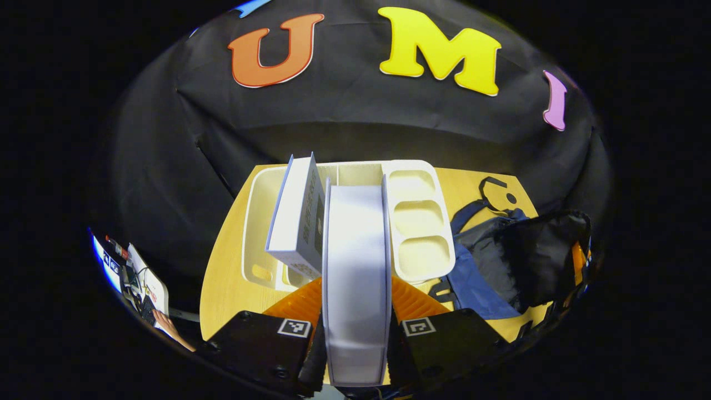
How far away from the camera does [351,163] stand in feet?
0.995

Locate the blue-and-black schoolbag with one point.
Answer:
(511, 255)

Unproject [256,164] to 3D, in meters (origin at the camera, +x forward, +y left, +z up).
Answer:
(0.602, 0.388, 0.170)

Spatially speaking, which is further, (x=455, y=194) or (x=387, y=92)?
(x=455, y=194)

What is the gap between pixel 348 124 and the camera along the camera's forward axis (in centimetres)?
44.4

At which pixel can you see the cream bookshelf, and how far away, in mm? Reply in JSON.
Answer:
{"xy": [416, 222], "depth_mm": 270}

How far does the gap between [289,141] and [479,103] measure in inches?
23.70

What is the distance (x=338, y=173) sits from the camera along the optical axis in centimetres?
31.4

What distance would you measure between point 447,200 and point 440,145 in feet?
0.649

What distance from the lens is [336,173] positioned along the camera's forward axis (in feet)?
1.033

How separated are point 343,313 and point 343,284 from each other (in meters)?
0.022

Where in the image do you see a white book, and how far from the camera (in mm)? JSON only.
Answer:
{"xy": [355, 278], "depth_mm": 103}

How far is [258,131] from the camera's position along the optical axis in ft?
1.491

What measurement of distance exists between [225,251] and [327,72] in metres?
0.602

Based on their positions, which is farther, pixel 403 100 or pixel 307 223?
pixel 403 100

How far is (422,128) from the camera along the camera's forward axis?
0.436 meters

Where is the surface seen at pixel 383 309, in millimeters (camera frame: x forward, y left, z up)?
(89, -18, -75)

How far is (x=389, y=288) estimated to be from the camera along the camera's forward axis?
95 mm

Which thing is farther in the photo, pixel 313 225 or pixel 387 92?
pixel 387 92

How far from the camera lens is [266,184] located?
0.311m
